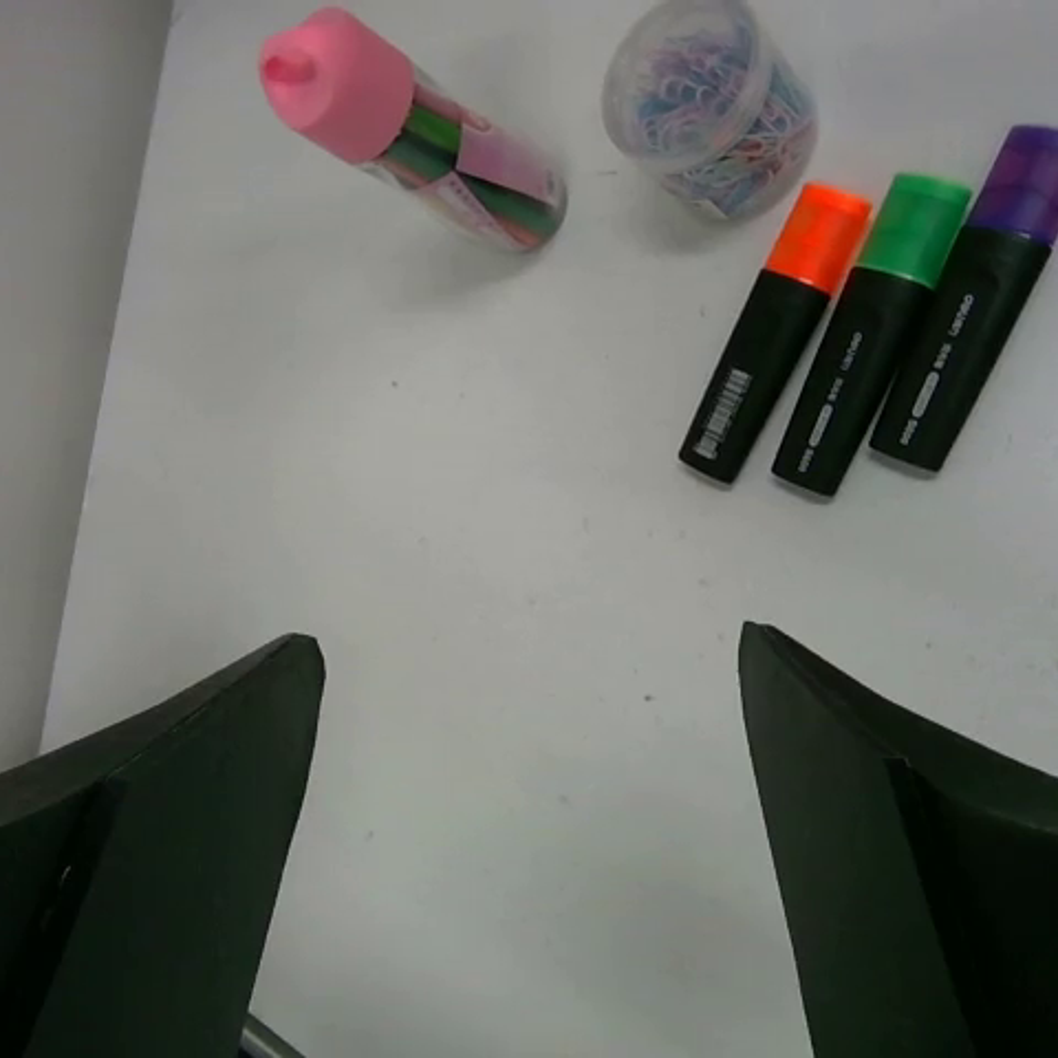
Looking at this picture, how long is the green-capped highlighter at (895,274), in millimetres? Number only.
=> 102
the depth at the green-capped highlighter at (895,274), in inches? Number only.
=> 11
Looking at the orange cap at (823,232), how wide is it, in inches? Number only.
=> 1
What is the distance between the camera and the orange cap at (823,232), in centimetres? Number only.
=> 29
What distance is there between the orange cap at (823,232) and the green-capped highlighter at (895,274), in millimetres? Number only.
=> 30
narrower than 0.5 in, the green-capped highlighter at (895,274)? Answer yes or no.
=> No
